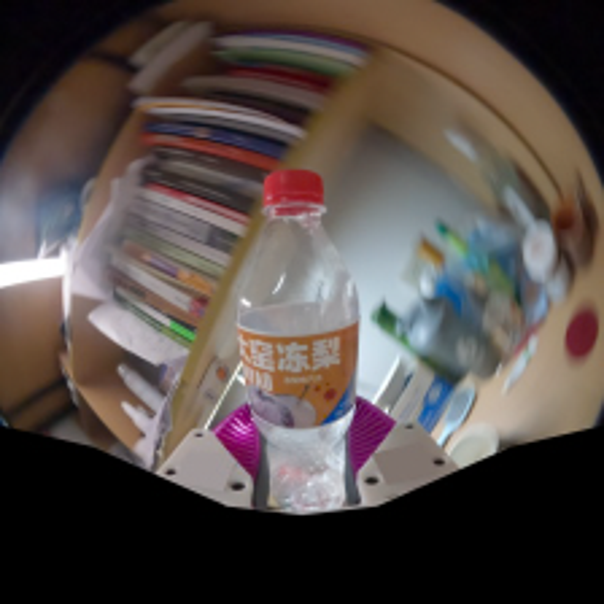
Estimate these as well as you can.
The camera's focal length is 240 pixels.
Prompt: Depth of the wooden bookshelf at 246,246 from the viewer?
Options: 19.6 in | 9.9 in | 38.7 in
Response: 9.9 in

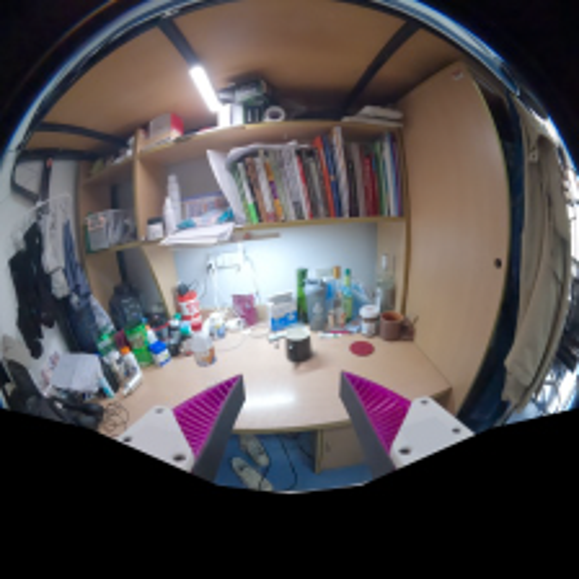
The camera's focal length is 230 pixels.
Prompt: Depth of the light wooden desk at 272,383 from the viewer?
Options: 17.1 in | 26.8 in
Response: 26.8 in

